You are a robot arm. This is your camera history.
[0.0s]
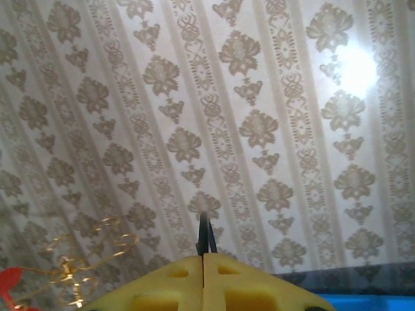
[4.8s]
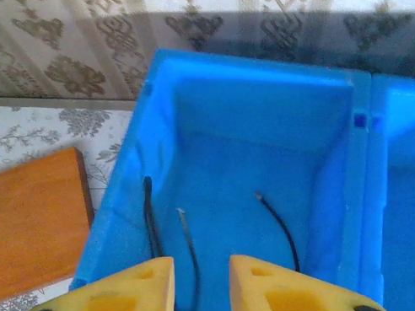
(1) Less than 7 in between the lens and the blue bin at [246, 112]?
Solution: no
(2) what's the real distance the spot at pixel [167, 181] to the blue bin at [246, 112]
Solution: Roughly 3.7 in in a straight line.
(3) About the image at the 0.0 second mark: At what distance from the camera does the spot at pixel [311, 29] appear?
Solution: Depth: 19.9 in.
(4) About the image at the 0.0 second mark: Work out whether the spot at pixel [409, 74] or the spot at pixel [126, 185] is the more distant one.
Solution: the spot at pixel [126, 185]
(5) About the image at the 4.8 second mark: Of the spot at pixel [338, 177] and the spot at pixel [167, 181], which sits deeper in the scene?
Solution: The spot at pixel [167, 181] is farther.
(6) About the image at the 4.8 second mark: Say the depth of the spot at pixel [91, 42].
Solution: Depth: 11.9 in.
